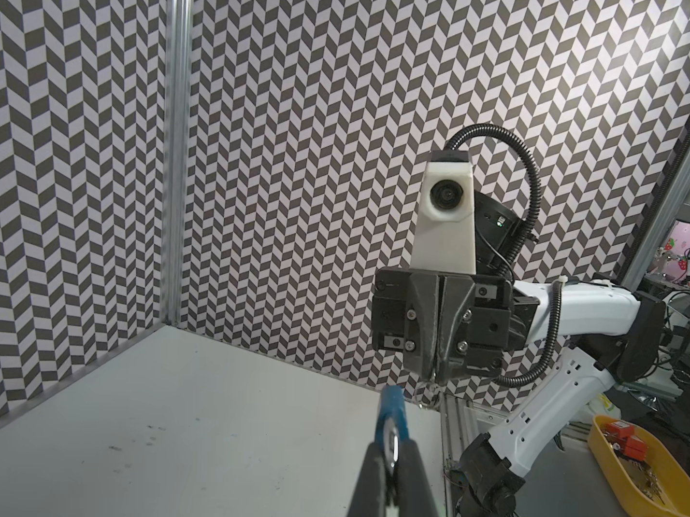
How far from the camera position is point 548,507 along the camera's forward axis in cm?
54.3

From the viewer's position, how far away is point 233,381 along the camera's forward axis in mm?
705

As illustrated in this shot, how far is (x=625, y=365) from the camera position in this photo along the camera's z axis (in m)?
0.380

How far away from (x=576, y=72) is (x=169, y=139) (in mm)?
830

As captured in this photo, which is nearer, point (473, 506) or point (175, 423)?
point (473, 506)

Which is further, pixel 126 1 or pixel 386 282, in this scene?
pixel 126 1

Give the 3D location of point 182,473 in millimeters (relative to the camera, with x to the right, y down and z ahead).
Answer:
(-245, 309, 513)

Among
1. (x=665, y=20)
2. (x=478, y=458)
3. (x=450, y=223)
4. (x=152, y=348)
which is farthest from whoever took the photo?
(x=152, y=348)

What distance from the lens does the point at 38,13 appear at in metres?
0.505

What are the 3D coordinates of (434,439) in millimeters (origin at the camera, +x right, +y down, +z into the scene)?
(193, 363, 658)

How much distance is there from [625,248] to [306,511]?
2.540ft

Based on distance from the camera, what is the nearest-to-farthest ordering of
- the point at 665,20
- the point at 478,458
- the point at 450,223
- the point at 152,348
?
the point at 450,223 → the point at 478,458 → the point at 665,20 → the point at 152,348

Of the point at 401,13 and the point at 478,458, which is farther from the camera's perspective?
the point at 401,13

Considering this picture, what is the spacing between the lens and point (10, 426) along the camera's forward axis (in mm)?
546

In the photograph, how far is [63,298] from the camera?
2.047 feet

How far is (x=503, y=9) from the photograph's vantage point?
22.93 inches

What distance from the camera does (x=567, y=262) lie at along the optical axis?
0.661 m

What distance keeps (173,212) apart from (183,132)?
17.0 centimetres

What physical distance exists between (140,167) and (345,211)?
420 millimetres

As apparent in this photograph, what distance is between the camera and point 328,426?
0.640 m

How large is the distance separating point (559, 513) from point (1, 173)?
1015 mm

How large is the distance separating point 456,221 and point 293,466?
1.706 ft

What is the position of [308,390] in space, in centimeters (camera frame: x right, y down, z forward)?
(-7.6, 27.8, 72.1)
